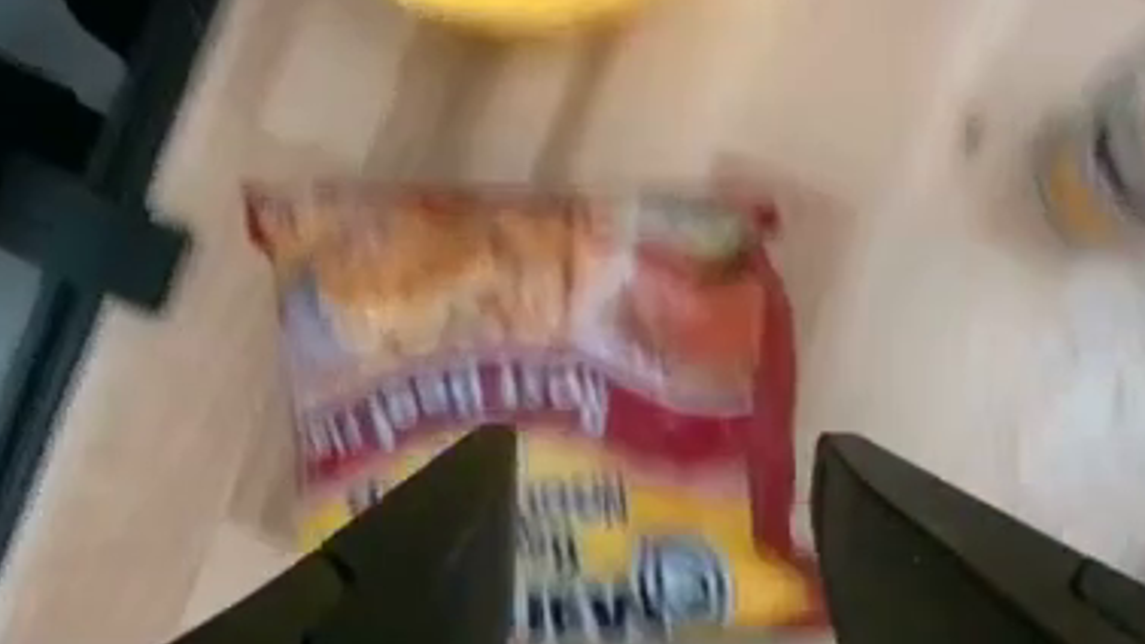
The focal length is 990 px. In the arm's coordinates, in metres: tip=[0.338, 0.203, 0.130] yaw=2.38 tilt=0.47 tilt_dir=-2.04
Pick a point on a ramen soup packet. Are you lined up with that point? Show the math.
Ramen soup packet: pixel (572, 317)
Spot straight below the gripper: (698, 436)
Gap right in the image: about -0.026 m
Gap up in the image: about 0.024 m
Image right, in the arm's axes = (cos(yaw), sin(yaw)) = (cos(2.38), sin(2.38)) = (-0.724, 0.690)
Image up, in the arm's axes = (-sin(yaw), cos(yaw)) = (-0.690, -0.724)
Move = gap right * image right + gap up * image up = -0.026 * (-0.724, 0.690) + 0.024 * (-0.690, -0.724) = (0.002, -0.035) m
Target = tip + move = (0.338, 0.203) + (0.002, -0.035) = (0.340, 0.168) m
Length of the move = sqrt(0.002^2 + (-0.035)^2) = 0.035 m
Lined up (within 0.02 m)? 0.035 >= 0.02, so no
